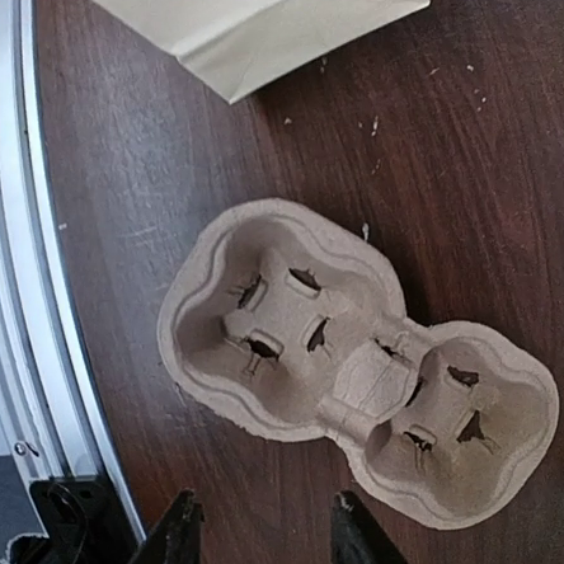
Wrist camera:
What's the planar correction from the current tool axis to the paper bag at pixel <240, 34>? 0.009 m to the left / 0.116 m up
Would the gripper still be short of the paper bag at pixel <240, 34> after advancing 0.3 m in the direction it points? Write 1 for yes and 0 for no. 0
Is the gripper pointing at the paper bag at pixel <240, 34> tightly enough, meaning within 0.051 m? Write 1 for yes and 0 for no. 0
